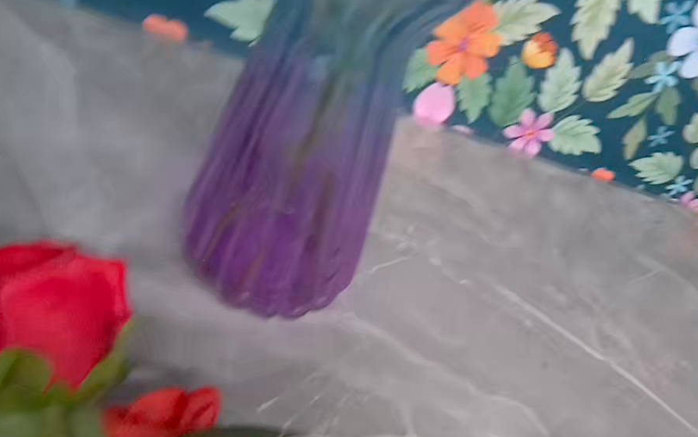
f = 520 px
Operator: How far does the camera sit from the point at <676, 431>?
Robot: It's roughly 14.8 inches from the lens.
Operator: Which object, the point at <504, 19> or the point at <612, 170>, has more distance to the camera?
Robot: The more distant is the point at <612, 170>.
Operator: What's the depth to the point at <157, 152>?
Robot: Somewhere near 15.5 inches.
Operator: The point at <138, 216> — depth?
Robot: Roughly 14.0 inches.
